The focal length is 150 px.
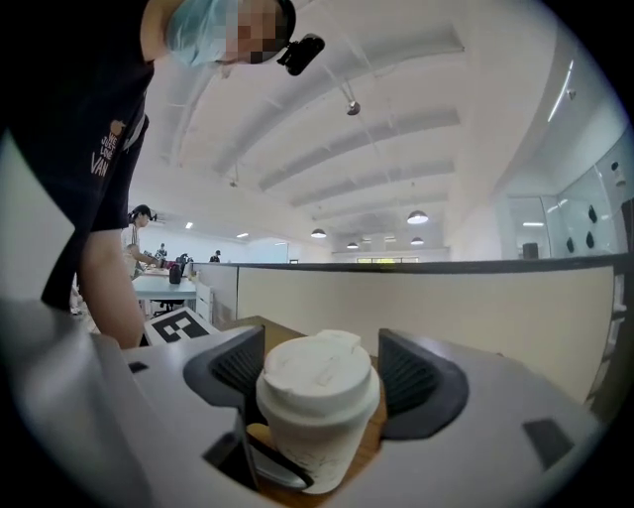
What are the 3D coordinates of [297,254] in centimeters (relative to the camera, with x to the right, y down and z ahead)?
(-85.6, -3.6, 574.2)

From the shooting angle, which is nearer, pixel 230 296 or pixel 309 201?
pixel 230 296

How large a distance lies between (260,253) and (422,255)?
20.411 ft

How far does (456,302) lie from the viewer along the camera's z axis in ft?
0.97

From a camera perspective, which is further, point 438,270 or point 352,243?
point 352,243

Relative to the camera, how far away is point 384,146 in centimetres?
268.3

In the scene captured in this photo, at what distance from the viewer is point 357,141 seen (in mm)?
2753

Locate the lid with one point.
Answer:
(319, 373)

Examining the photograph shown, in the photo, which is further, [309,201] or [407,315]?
[309,201]

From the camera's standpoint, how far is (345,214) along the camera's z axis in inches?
214.31

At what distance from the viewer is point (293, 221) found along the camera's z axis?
223.28 inches

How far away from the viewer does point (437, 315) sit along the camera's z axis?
1.048ft

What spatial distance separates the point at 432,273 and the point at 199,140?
435.7 centimetres

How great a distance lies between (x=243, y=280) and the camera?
35.27 inches

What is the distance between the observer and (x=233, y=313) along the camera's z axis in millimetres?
937

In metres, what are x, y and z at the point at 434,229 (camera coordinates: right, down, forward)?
(4.295, -0.966, 4.761)

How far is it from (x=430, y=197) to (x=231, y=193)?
6530 mm

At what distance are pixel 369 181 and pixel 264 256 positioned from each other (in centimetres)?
457.5
